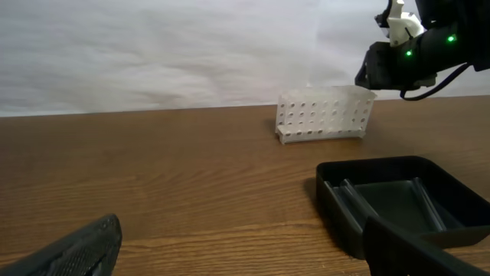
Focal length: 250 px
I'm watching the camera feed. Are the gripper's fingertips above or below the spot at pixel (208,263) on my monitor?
Above

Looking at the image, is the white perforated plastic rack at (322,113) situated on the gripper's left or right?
Right

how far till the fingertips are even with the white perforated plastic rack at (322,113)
0.380 m

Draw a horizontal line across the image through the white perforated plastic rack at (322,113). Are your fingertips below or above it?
Below

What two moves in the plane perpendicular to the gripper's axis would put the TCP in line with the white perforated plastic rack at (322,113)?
Right: 0.147 m, down: 0.093 m

